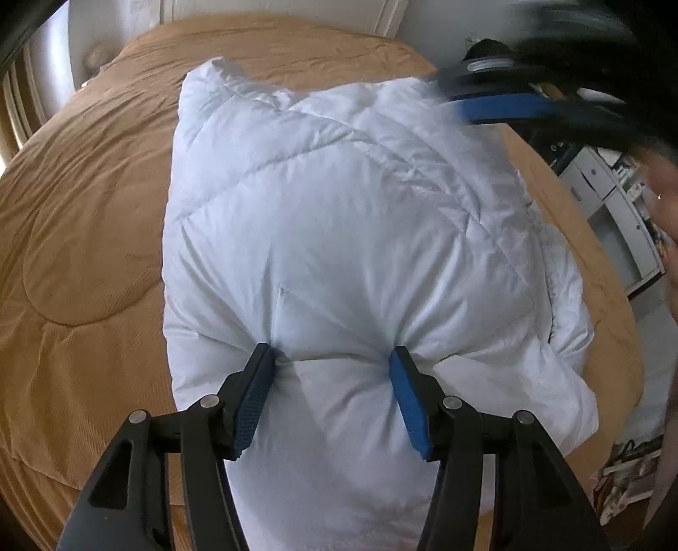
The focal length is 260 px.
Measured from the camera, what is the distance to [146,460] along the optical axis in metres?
0.042

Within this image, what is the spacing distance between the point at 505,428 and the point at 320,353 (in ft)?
0.271

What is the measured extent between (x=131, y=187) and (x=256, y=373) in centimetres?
24.6

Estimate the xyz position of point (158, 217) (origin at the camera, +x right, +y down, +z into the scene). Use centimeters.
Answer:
(-15.4, -5.4, 18.6)

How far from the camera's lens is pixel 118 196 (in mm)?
189

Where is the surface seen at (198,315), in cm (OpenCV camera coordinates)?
(-6.7, 1.8, 11.6)

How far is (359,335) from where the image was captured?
114 mm

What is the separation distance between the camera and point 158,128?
9.99 inches

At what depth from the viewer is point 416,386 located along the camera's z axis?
0.084m

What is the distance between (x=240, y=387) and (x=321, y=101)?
174 mm

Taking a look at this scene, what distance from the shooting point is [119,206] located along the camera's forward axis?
0.183 m

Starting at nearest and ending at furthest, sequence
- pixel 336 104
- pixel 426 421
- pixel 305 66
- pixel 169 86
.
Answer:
pixel 426 421 → pixel 336 104 → pixel 169 86 → pixel 305 66

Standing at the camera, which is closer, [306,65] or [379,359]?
[379,359]

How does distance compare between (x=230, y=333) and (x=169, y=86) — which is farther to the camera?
(x=169, y=86)

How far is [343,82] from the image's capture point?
0.423 m

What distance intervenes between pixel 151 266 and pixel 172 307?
2.83 inches

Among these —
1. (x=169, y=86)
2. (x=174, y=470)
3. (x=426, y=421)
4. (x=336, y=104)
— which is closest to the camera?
(x=426, y=421)

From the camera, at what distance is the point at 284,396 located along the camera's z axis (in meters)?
0.102

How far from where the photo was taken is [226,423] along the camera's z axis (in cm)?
6.6

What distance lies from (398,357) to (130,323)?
174 millimetres

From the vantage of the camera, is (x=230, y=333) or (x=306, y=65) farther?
(x=306, y=65)

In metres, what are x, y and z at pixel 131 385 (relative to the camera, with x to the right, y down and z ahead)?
(-0.131, 0.070, 0.120)

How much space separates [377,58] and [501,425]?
41.29 inches
